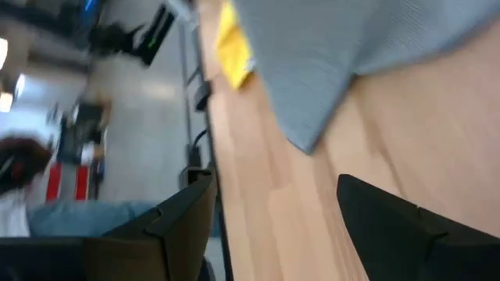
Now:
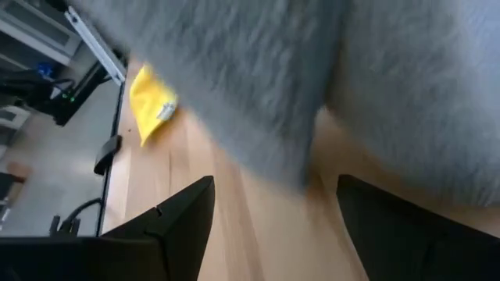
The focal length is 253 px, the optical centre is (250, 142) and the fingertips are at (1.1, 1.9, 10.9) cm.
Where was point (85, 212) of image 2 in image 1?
[201, 140]
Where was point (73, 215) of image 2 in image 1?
[195, 142]
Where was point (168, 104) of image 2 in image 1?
[251, 58]
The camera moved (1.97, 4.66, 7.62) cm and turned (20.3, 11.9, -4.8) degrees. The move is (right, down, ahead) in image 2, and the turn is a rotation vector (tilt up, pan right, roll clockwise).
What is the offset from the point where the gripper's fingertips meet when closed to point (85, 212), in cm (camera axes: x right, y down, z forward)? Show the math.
Same point in image 1: (201, 140)
Lens distortion: small
Without the rotation = (201, 140) rotated by (-20.3, -11.9, 4.8) degrees = (134, 229)
Shift in x = 134 − 85 = 49 px
Pixels from centre = 134 − 250 = -116 px
Depth = (focal length × move right − pixels from centre × move ahead) / shift = (253 × 1.97 − (-116) × 7.62) / 49 = (498.41 − (-883.92)) / 49 = 1382.33 / 49 = 28.2 cm
Right of the camera ≈ -18.6 cm
Down from the camera ≈ 8.0 cm
From the fingertips = (right, down, depth) − fingertips = (-18.6, 8.0, 28.2) − (1.1, 1.9, 10.9) = (-19.7, 6.1, 17.3) cm
Would the fingertips close on that exact spot? no
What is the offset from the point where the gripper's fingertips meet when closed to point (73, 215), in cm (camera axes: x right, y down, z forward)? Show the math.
Same point in image 1: (195, 142)
Lens distortion: small
Without the rotation = (195, 142) rotated by (-20.3, -11.9, 4.8) degrees = (126, 231)
Shift in x = 126 − 73 = 53 px
Pixels from centre = 126 − 250 = -124 px
Depth = (focal length × move right − pixels from centre × move ahead) / shift = (253 × 1.97 − (-124) × 7.62) / 53 = (498.41 − (-944.88)) / 53 = 1443.29 / 53 = 27.2 cm
Right of the camera ≈ -19.2 cm
Down from the camera ≈ 8.0 cm
From the fingertips = (right, down, depth) − fingertips = (-19.2, 8.0, 27.2) − (1.1, 1.9, 10.9) = (-20.3, 6.1, 16.3) cm
Would the fingertips close on that exact spot? no
